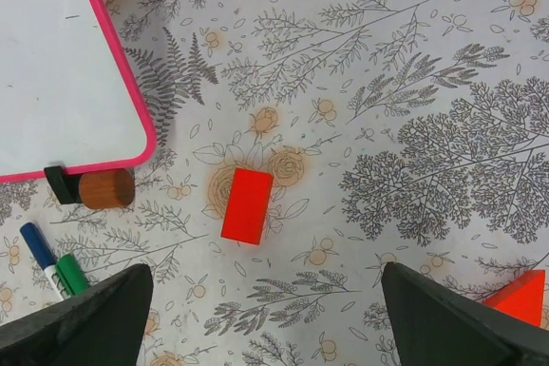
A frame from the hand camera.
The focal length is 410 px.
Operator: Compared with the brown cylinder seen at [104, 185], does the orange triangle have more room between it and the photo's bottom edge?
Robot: No
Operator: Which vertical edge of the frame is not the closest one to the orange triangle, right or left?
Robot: Left
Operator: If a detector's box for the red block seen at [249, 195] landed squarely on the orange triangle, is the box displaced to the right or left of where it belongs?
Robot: Right
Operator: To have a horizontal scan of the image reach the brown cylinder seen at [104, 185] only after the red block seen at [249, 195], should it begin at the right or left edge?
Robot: Right
